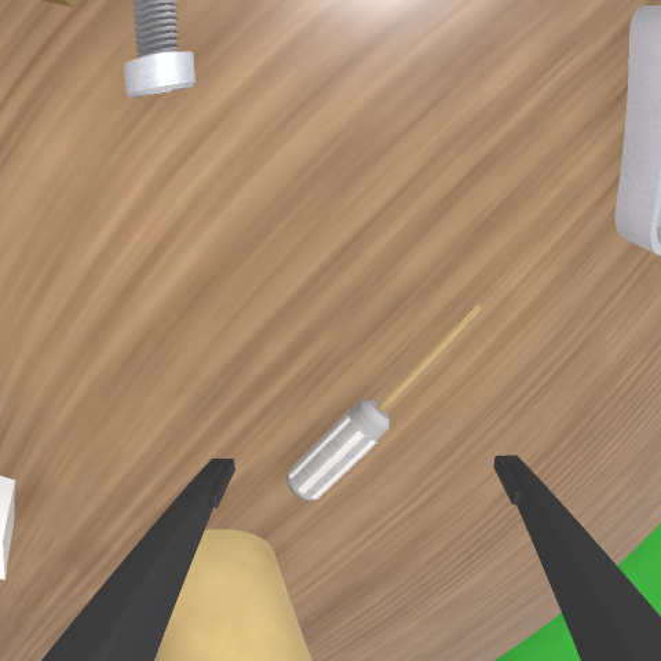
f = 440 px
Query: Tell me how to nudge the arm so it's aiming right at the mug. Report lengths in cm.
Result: left 5.7 cm and down 7.6 cm
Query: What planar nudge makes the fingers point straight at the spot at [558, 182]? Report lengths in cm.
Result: right 8.4 cm and up 9.8 cm
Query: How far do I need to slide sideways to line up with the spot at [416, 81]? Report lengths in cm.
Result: right 1.7 cm
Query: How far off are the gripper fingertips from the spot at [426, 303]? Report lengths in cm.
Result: 6.9 cm
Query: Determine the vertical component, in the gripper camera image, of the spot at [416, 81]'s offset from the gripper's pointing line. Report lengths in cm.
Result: up 12.6 cm
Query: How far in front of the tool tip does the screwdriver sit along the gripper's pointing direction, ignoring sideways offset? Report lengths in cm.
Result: 3.1 cm
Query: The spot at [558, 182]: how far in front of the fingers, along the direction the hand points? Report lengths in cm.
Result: 5.4 cm
